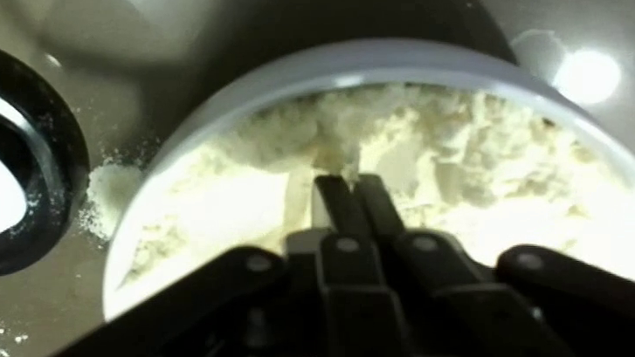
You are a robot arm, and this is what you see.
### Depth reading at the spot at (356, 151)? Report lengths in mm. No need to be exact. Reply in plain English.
The spot at (356, 151) sits 168mm from the camera.

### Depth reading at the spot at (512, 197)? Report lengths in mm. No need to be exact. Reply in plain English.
The spot at (512, 197) sits 173mm from the camera.

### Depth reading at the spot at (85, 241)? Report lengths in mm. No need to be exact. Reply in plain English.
The spot at (85, 241) sits 257mm from the camera.

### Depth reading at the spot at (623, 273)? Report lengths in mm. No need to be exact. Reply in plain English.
The spot at (623, 273) sits 184mm from the camera.

